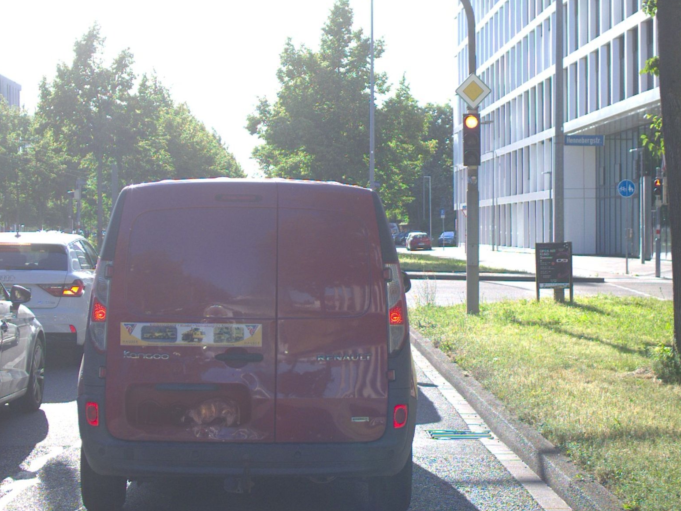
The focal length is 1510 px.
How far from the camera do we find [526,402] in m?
12.2

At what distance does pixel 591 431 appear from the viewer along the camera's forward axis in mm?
10517

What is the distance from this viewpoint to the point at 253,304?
7.48m

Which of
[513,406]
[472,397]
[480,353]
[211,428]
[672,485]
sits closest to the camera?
[211,428]

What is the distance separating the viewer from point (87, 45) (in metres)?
69.0

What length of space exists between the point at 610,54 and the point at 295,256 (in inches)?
2661

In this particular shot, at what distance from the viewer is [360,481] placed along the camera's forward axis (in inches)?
294

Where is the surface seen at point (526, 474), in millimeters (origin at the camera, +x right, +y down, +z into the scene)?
(1206, 1409, 9831)

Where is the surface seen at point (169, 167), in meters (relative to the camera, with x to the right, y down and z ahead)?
(-8.71, -4.48, 77.00)

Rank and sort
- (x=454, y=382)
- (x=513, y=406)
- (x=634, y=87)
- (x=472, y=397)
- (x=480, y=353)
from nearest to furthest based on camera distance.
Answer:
1. (x=513, y=406)
2. (x=472, y=397)
3. (x=454, y=382)
4. (x=480, y=353)
5. (x=634, y=87)

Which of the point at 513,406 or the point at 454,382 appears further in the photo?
the point at 454,382

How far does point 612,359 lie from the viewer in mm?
16472

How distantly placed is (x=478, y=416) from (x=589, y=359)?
3.56 m

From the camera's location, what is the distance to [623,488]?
8.39m

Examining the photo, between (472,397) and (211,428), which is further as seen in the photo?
(472,397)

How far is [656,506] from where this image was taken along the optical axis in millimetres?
7731

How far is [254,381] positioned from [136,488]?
3.53ft

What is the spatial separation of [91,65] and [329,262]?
62940 mm

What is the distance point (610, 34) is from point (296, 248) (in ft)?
222

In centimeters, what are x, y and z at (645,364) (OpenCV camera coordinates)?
(311, 110, 1544)

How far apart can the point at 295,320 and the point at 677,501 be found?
2185mm

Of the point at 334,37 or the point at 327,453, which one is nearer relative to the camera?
the point at 327,453

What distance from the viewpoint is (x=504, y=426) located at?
1178 cm
